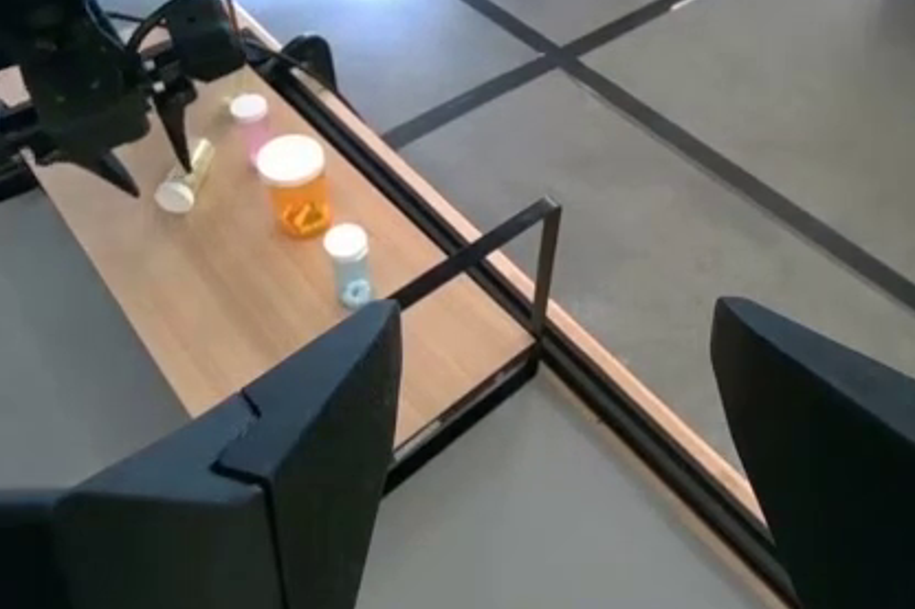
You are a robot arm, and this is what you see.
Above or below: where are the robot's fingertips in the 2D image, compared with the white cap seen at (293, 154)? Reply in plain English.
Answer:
In the 2D image, the robot's fingertips are below the white cap seen at (293, 154).
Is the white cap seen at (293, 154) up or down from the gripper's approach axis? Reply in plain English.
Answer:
Move the gripper down.
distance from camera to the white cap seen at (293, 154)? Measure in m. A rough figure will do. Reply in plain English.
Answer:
About 0.50 m from the camera.
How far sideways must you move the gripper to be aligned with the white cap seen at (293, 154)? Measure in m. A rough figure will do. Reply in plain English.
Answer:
Best guess: 0.16 m left.
